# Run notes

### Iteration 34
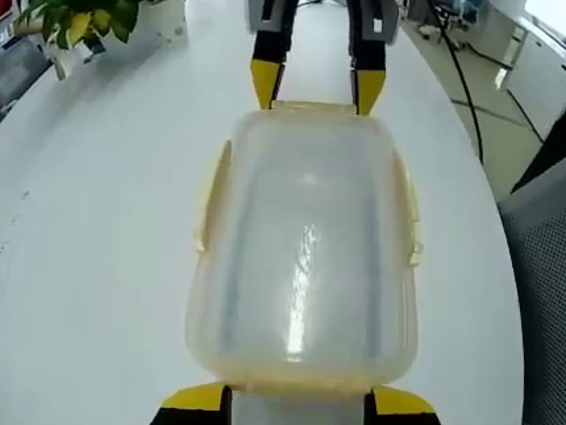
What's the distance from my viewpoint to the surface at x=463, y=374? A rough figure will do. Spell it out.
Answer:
Fifteen centimetres.
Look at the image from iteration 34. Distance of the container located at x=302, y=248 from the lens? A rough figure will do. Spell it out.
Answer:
Nineteen centimetres.
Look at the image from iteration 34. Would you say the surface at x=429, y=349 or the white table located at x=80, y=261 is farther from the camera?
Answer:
The white table located at x=80, y=261.

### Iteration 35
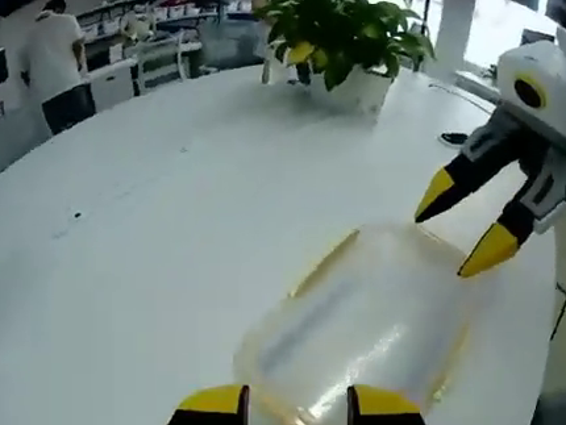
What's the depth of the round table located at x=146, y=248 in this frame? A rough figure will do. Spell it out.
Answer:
Twenty-nine centimetres.

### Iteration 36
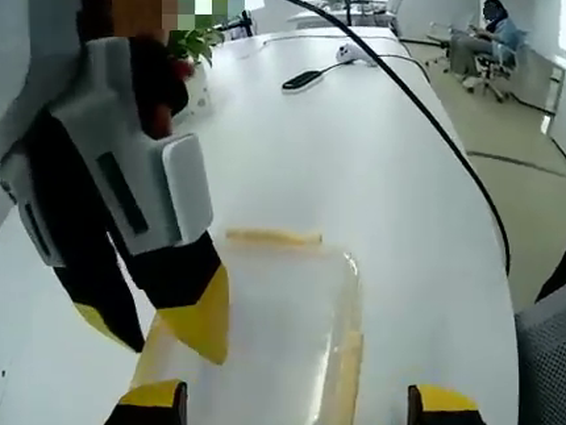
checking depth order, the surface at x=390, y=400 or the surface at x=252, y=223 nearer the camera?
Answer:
The surface at x=390, y=400.
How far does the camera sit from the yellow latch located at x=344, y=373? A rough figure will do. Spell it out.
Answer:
Seventeen centimetres.
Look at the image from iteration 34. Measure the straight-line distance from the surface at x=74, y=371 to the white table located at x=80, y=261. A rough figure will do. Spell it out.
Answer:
Eleven centimetres.
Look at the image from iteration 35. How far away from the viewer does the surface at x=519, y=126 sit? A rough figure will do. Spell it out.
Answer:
Fifteen centimetres.
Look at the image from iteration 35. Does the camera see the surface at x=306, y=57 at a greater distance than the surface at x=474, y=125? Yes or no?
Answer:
No.
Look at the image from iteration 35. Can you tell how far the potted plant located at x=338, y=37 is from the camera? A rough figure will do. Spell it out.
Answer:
Forty-eight centimetres.
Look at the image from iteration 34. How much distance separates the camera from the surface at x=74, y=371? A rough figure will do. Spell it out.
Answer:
Sixteen centimetres.
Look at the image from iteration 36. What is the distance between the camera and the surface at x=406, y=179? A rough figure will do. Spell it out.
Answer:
Thirty centimetres.
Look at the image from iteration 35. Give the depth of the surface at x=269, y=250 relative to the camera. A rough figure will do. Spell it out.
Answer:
Twenty-nine centimetres.
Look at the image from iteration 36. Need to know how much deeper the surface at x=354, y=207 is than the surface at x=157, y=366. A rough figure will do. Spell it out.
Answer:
Nine centimetres.
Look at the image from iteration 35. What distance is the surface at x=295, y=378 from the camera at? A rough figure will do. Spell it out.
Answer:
Eighteen centimetres.
